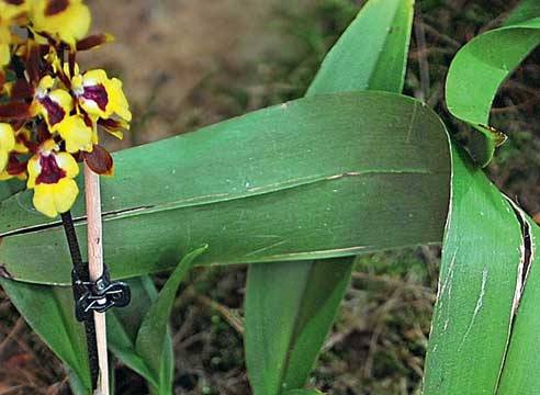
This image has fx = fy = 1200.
estimated width of the black plastic clip near [98, 294] (meters):
0.024
straight-line distance the yellow orchid flower near [53, 179] to the black plastic clip near [98, 294] (meters):
0.081
the yellow orchid flower near [53, 179] width across (meters):
0.019
length estimate for the yellow orchid flower near [53, 179] (meters):
0.029
